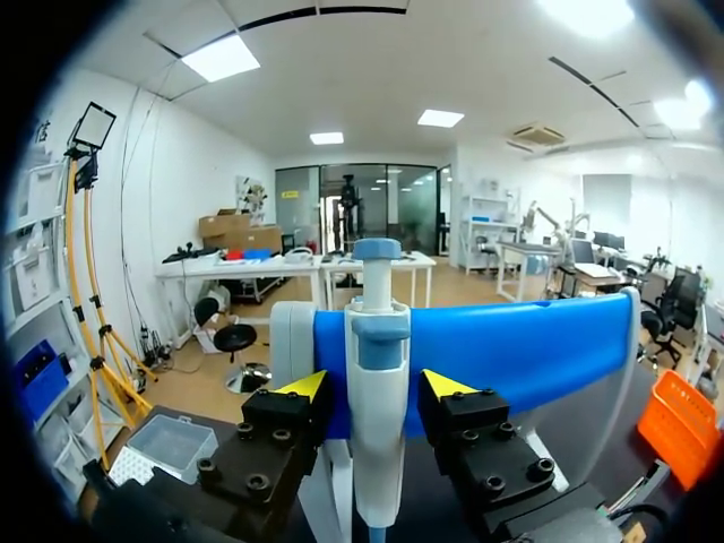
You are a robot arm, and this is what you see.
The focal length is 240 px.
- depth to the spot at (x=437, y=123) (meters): 3.061
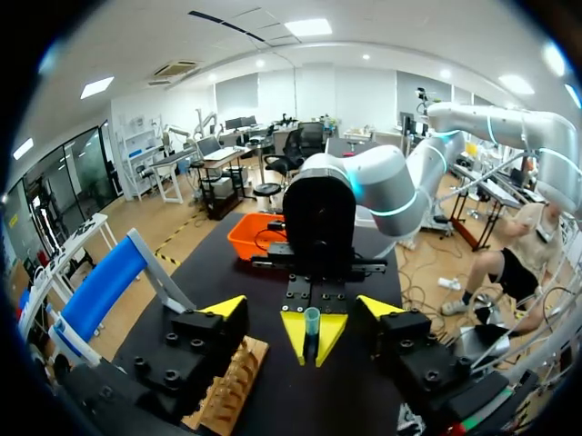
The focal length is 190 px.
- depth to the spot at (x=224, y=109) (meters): 4.873
